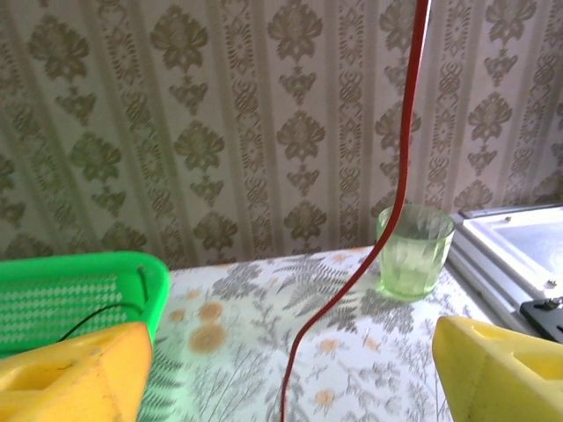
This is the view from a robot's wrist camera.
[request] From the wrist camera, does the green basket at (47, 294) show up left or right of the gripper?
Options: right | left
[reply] left
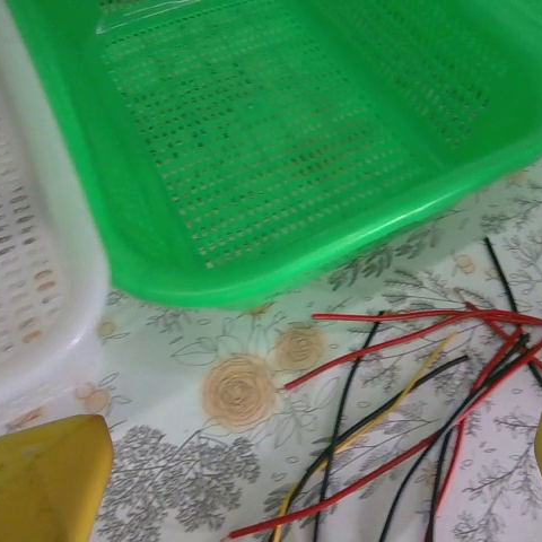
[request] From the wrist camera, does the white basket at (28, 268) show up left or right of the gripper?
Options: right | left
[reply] left
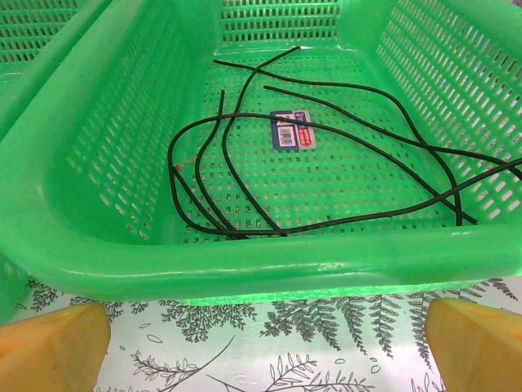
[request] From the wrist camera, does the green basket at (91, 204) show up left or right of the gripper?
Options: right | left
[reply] left
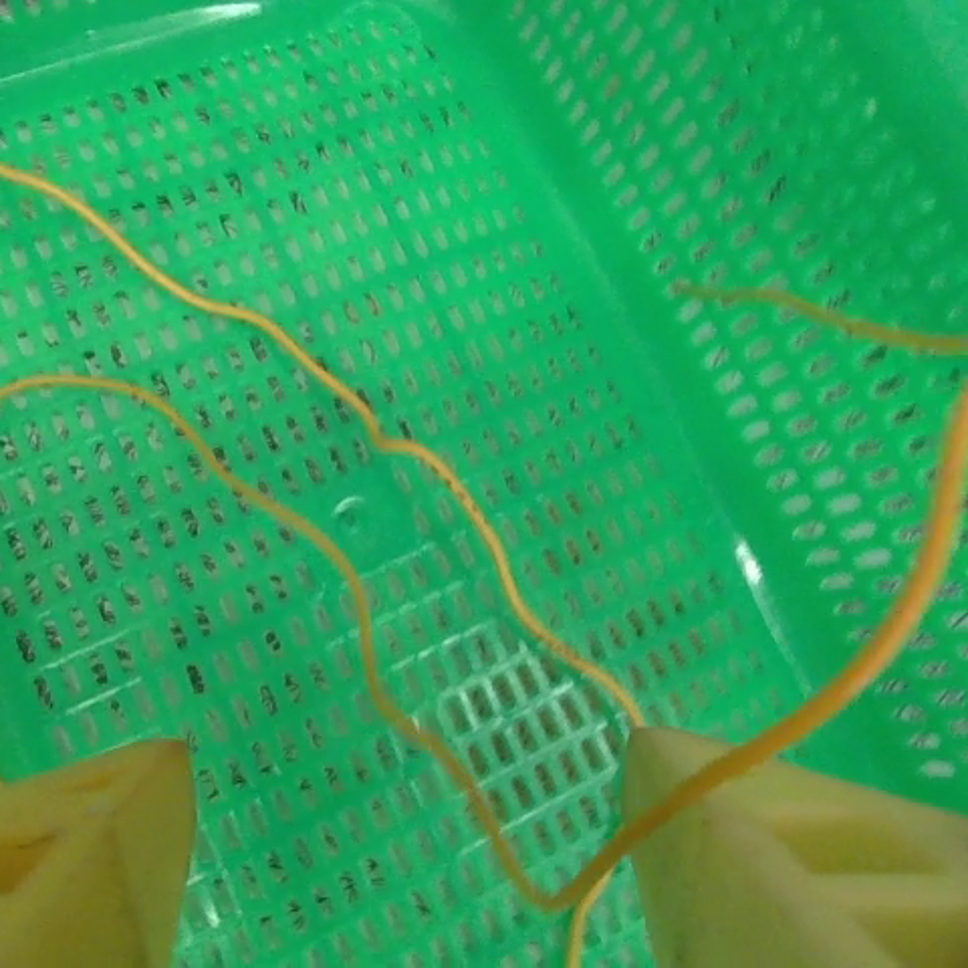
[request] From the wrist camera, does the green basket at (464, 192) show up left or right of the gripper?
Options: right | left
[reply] right
